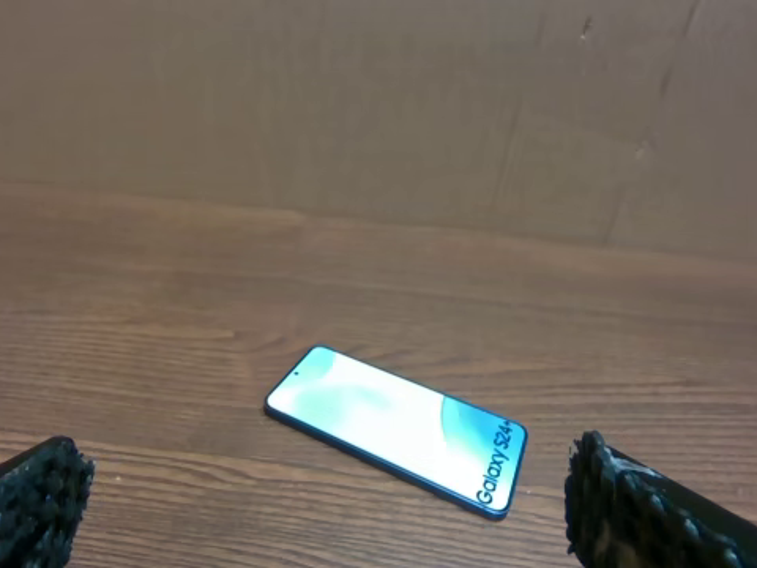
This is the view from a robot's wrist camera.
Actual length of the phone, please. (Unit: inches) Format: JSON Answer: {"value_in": 6.2}
